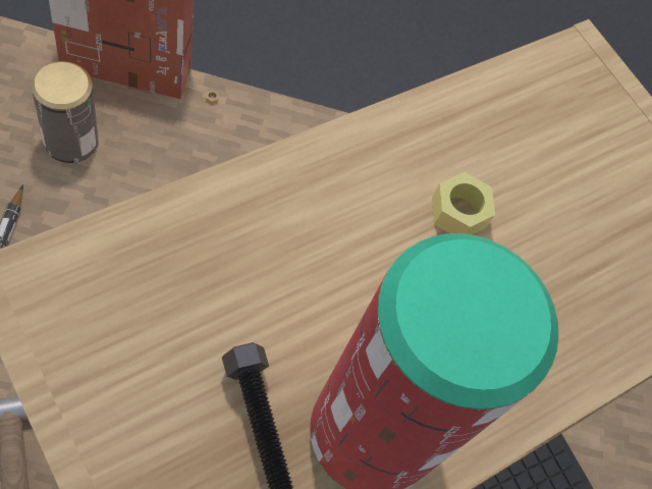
Find the depth of the spot at pixel 300,475.
Approx. 34.5 cm.
Need the closer of the hammer located at 7,433 and the can located at 433,362 to the camera.
The can.
Depth of the spot at pixel 471,57 from the viewer?
Approx. 219.5 cm.
Need depth of the bolt located at 259,410 from the camera.
Approx. 34.3 cm.
